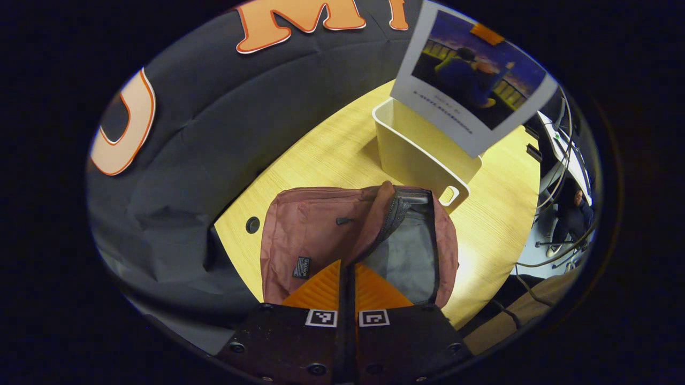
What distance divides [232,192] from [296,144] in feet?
0.87

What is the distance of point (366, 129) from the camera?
0.49 m

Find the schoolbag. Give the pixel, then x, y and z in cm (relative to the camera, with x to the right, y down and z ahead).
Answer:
(321, 235), at (-3.8, 8.6, 32.0)

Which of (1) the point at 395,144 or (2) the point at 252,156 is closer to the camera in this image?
(1) the point at 395,144

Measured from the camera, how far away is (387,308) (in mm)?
74

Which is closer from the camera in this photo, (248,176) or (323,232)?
(323,232)

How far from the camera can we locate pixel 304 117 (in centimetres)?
44.4

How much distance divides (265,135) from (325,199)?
233mm

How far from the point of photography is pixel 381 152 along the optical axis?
368 millimetres

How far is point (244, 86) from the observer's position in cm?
21.2

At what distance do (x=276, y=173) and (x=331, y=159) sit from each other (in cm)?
17.2

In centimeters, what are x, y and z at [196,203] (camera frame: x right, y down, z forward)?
(-37.4, 2.3, 32.4)

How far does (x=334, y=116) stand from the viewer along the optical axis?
55.5cm

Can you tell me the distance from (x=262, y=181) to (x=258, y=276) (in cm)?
31.2

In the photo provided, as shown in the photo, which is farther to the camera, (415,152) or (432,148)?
(432,148)

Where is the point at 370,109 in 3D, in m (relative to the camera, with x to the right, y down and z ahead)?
(0.107, -0.353, 0.538)

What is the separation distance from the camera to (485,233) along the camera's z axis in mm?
294

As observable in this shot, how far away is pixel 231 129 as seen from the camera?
0.908ft
